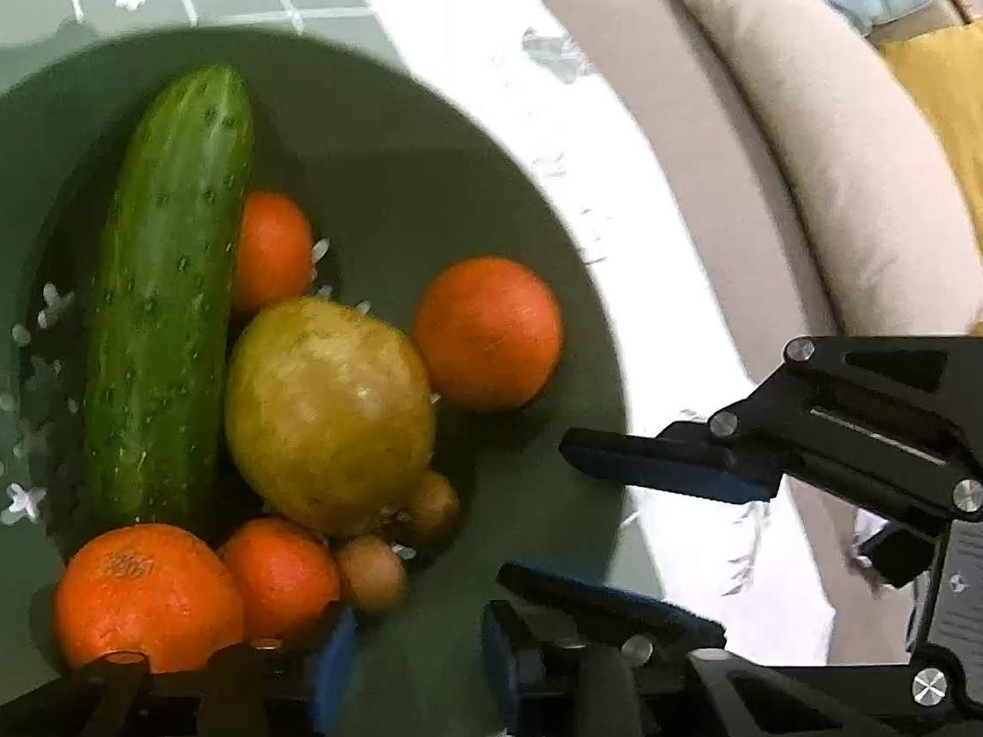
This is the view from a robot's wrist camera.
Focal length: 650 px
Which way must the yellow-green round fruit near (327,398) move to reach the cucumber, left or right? Left
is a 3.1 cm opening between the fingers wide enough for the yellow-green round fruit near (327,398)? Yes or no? No
